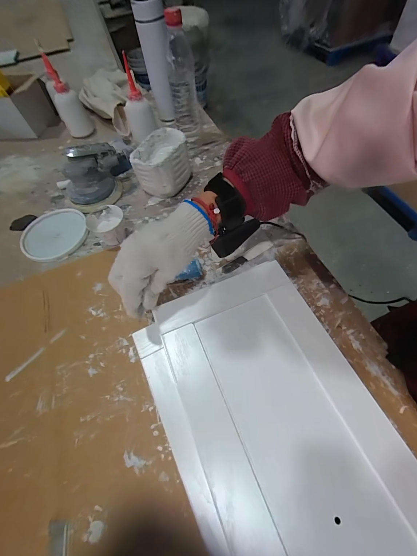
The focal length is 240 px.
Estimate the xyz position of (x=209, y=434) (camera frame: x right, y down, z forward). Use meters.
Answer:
(0.001, 0.156, 0.245)

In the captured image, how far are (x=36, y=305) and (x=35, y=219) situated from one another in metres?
0.206

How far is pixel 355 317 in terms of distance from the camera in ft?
1.125

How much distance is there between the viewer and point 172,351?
286 mm

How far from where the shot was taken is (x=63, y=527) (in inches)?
9.76

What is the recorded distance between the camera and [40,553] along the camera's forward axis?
0.237 meters

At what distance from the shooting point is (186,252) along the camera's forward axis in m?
0.269

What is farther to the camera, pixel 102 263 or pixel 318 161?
pixel 102 263

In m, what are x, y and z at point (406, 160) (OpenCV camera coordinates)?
(0.168, -0.100, 0.207)

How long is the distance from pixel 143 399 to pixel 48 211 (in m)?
0.428

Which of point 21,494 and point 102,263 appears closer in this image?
point 21,494

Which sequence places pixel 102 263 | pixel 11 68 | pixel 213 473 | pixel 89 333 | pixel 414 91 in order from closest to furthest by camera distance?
pixel 414 91 < pixel 213 473 < pixel 89 333 < pixel 102 263 < pixel 11 68

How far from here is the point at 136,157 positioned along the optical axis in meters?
0.456

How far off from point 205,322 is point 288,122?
24.8cm

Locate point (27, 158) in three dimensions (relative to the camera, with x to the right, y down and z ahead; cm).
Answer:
(-45.7, -30.0, 61.7)

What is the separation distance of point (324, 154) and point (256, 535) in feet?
1.127

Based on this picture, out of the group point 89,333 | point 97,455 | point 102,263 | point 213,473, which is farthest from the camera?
point 102,263

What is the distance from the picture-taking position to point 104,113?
650mm

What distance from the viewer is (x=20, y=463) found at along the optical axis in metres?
0.279

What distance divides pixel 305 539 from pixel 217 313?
210 mm

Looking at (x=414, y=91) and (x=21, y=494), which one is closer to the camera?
(x=414, y=91)

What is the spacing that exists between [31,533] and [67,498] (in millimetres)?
38

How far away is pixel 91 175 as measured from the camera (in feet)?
1.582
